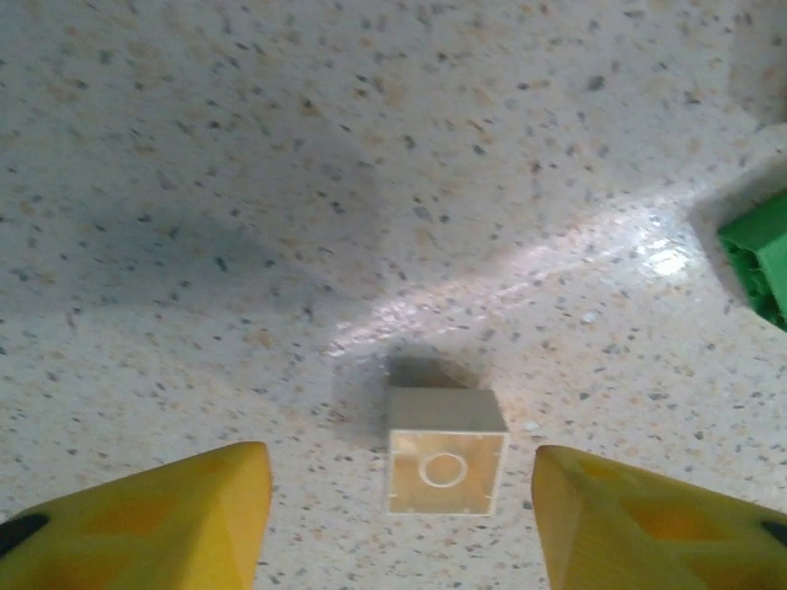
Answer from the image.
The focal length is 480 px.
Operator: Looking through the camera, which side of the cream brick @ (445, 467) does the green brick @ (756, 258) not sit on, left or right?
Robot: left
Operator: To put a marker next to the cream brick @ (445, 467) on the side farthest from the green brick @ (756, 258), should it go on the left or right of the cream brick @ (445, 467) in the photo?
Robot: left
